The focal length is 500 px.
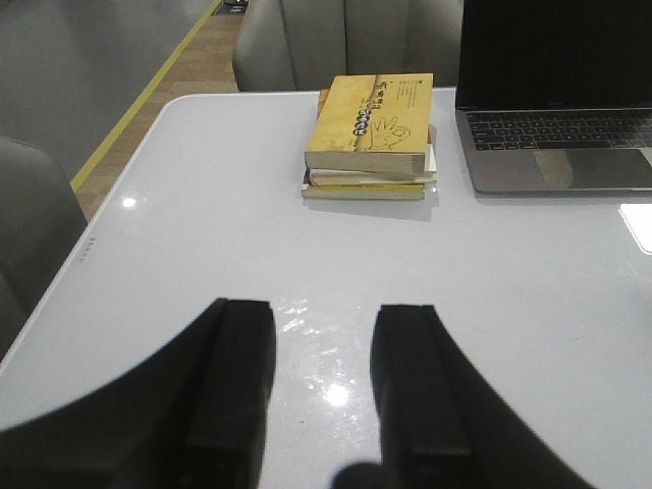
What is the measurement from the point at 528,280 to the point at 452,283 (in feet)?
0.25

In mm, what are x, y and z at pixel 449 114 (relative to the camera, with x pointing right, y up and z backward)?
(189, 165, -770)

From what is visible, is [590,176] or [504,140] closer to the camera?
[590,176]

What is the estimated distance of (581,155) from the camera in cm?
65.1

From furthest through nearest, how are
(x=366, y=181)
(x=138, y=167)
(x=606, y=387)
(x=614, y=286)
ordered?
(x=138, y=167), (x=366, y=181), (x=614, y=286), (x=606, y=387)

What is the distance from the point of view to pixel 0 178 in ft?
2.13

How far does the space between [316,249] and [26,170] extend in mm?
430

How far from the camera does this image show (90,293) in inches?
20.83

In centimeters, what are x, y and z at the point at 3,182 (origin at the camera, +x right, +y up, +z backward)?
(-41.8, 5.0, -65.1)

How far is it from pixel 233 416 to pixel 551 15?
2.478 ft

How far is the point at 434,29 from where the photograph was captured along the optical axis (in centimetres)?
100.6

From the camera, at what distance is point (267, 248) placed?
567 millimetres

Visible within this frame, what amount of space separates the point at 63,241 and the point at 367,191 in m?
0.46

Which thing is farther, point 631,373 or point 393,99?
point 393,99

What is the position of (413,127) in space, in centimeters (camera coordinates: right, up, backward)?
(10.6, 11.6, -61.6)

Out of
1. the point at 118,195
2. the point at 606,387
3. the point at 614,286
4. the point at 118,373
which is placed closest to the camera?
the point at 606,387

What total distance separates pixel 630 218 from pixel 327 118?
1.235ft

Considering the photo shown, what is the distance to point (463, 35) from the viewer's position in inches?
27.91

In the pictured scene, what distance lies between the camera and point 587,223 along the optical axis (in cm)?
56.7

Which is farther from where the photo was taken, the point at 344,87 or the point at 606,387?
the point at 344,87

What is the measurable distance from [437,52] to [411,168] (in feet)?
1.76

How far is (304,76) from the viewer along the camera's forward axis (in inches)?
42.93

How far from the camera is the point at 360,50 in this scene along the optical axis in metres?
1.07
